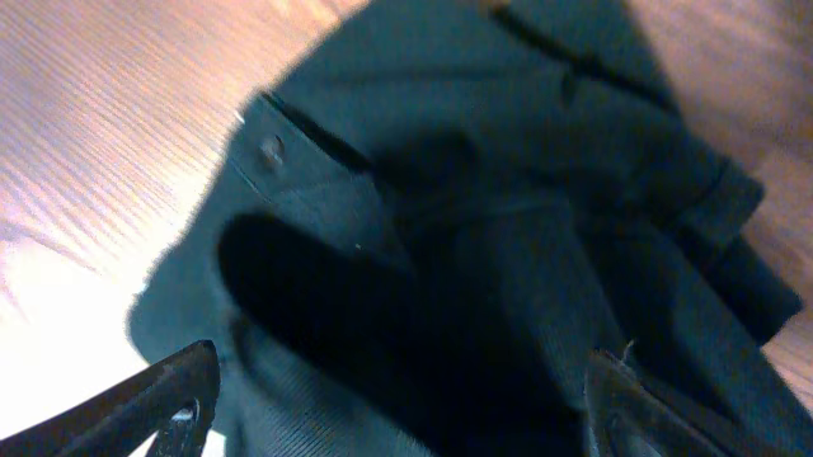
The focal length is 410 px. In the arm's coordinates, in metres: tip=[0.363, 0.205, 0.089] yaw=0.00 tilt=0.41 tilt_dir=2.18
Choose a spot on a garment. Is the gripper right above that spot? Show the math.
Garment: at (464, 226)
Where the gripper would land: (424, 336)
Error right in the picture ≈ 0.010 m
Error up in the picture ≈ 0.031 m
Picture right, in the arm's axes = (cos(yaw), sin(yaw)) = (cos(0.00), sin(0.00)) = (1.000, 0.000)
Picture up, in the arm's axes = (-sin(yaw), cos(yaw)) = (0.000, 1.000)
Move = error right × picture right + error up × picture up = 0.010 × (1.000, 0.000) + 0.031 × (0.000, 1.000) = (0.010, 0.031) m
Goal = tip + move = (0.363, 0.205) + (0.010, 0.031) = (0.373, 0.236) m
Length of the move = √(0.010² + 0.031²) = 0.033 m
Lined up (within 0.02 m)? 0.033 ≥ 0.02, so no
